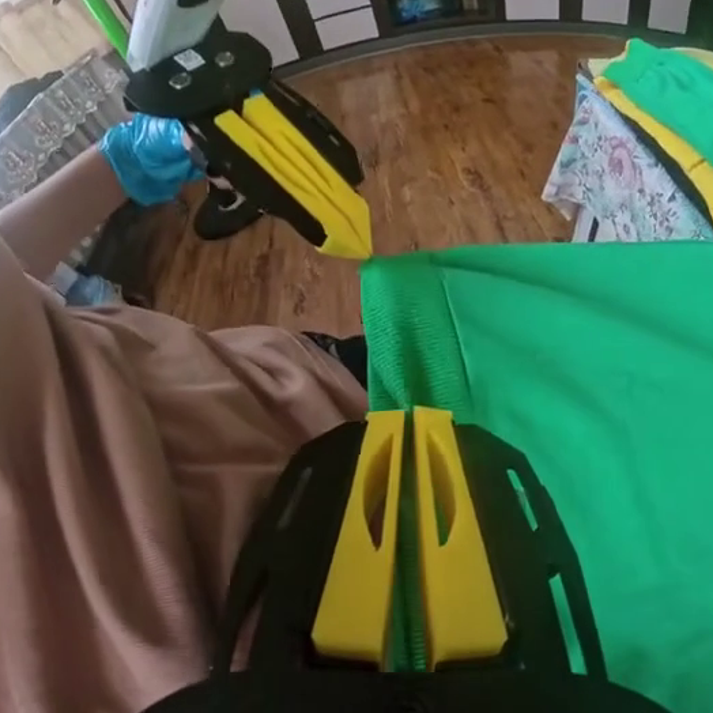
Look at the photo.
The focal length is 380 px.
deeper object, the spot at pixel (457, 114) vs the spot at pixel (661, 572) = The spot at pixel (457, 114).
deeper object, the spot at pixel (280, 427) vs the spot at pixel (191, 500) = The spot at pixel (280, 427).
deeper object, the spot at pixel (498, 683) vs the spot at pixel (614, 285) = The spot at pixel (614, 285).
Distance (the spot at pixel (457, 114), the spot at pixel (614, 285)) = 1576 mm.
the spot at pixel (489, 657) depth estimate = 49 mm.
